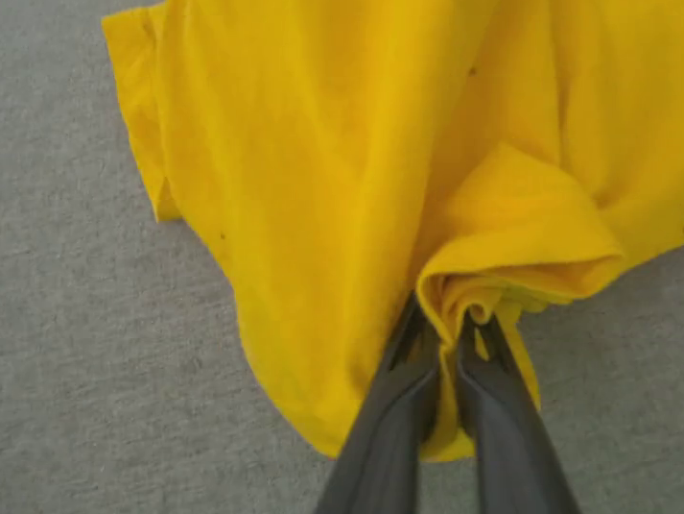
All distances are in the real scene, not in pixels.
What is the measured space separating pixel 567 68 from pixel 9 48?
9.79 inches

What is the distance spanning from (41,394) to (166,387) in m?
0.041

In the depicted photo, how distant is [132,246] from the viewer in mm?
179

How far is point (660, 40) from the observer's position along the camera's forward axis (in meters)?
0.147

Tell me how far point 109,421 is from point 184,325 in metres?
0.034

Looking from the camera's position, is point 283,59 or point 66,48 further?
point 66,48

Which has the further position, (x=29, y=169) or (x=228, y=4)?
(x=29, y=169)

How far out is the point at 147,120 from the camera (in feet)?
0.616

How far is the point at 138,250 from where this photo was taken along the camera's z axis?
0.178 meters

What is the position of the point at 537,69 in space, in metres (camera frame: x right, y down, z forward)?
(0.053, -0.052, 0.121)

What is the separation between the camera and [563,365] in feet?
0.446

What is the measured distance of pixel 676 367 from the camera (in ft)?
0.418

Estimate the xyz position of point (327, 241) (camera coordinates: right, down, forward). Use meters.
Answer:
(-0.004, -0.004, 0.128)

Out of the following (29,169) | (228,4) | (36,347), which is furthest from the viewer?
(29,169)

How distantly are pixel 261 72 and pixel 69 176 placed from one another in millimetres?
96

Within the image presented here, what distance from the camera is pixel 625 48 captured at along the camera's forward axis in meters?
0.147

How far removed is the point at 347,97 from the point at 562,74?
0.073m

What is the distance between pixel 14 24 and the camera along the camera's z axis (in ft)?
0.835

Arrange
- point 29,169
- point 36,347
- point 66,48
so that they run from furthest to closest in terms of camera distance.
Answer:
1. point 66,48
2. point 29,169
3. point 36,347

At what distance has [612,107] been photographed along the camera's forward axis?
139 millimetres

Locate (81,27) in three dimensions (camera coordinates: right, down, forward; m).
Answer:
(-0.118, -0.106, 0.239)

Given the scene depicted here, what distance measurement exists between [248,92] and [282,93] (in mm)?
11

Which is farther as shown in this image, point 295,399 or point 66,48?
point 66,48
